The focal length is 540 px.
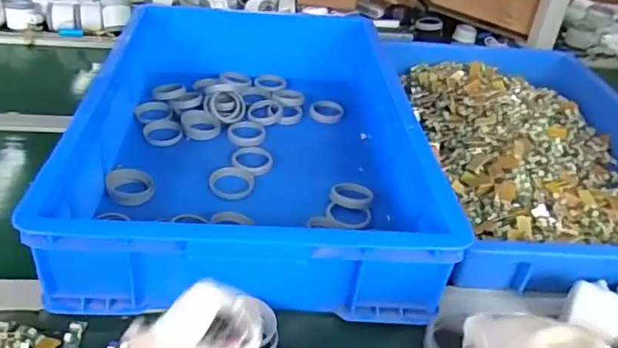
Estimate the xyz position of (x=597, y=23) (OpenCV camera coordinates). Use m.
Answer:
(0.724, -0.379, 1.403)

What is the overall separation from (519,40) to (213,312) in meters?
1.155

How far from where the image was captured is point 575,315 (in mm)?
573

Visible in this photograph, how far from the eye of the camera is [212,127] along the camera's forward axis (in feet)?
2.778

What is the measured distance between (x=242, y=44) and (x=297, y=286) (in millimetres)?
604

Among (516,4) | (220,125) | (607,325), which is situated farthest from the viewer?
(516,4)

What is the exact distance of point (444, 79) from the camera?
3.172ft

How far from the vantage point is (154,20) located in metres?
0.957

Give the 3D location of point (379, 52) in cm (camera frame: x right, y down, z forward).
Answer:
(11.2, -19.3, 86.5)

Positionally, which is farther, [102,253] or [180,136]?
[180,136]

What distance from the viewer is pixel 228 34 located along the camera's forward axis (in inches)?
40.02

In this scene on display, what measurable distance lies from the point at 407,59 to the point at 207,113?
1.381 ft

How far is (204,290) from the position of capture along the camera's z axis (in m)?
0.322

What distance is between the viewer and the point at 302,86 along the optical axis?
3.232 feet

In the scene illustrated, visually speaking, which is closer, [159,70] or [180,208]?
[180,208]

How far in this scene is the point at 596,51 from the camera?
51.64 inches

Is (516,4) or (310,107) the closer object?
(310,107)

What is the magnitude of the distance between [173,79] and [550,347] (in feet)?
2.515

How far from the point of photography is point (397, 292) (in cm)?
55.9

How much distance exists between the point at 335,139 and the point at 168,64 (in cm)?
35.2

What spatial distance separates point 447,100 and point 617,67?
22.75 inches

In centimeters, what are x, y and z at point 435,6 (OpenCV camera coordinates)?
(28.9, -38.5, 125.6)

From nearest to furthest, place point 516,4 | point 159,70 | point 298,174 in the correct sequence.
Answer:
point 298,174, point 159,70, point 516,4
